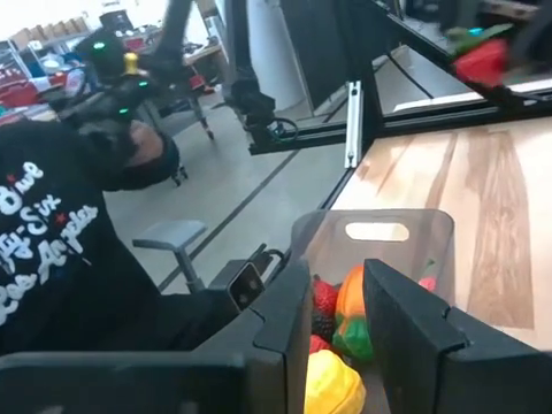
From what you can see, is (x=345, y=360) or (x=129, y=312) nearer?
(x=345, y=360)

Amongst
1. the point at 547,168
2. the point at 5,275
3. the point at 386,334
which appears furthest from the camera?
the point at 5,275

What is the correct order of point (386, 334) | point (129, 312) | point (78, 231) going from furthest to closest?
point (129, 312) → point (78, 231) → point (386, 334)

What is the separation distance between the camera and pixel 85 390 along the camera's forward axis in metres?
0.037

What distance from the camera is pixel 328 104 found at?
390.5 centimetres

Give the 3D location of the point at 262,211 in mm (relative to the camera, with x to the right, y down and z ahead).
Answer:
(-80, 27, 2460)

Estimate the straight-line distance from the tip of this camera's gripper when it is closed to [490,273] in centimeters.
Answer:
26.6

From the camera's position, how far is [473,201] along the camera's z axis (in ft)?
1.328

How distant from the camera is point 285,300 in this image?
0.078 metres

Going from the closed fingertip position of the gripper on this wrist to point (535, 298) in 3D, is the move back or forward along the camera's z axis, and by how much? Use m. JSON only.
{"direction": "forward", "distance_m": 0.165}

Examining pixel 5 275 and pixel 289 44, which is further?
pixel 289 44

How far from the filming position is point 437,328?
0.063 m

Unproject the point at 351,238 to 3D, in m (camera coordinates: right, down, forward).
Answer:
(0.068, 0.028, 0.331)

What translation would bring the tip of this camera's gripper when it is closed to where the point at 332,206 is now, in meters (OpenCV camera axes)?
(0.061, -0.020, 0.402)

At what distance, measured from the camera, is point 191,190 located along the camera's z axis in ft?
10.681

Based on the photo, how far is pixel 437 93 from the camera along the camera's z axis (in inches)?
28.36

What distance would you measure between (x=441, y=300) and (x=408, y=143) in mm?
570

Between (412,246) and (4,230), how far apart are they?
0.718 m

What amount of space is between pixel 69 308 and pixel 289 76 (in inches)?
147.17

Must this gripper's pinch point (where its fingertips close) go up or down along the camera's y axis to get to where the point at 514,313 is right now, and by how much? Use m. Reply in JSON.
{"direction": "down", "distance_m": 0.061}

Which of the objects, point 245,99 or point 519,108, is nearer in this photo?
point 519,108

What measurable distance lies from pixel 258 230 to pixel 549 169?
1911 millimetres

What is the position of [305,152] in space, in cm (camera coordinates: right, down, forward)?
(5.8, -10.6, 72.6)

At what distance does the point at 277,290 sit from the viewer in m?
0.084

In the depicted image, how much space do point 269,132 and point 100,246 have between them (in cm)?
43.5

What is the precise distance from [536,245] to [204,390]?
370 millimetres

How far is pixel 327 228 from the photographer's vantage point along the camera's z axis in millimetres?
336
